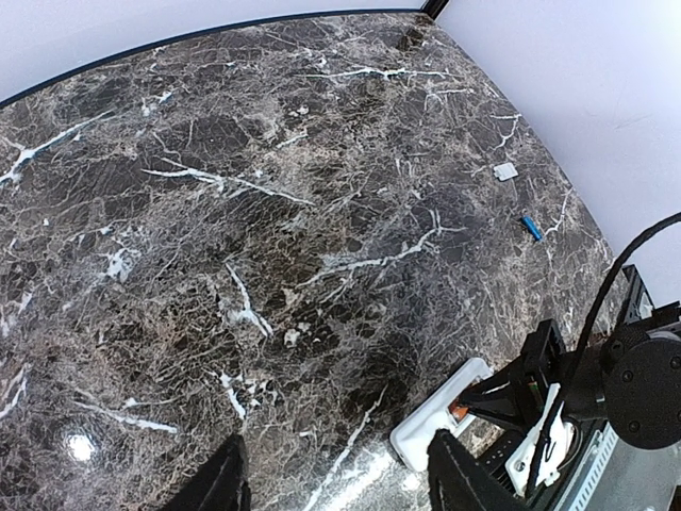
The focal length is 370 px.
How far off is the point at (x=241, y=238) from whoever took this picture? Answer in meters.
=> about 0.317 meters
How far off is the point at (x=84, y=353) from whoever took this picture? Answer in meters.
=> about 0.233 meters
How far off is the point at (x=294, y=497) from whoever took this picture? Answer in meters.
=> about 0.251 meters
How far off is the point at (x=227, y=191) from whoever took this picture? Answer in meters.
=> about 0.329 meters
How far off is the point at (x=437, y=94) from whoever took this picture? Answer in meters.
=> about 0.515 meters
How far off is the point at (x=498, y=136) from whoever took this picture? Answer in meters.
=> about 0.538 meters
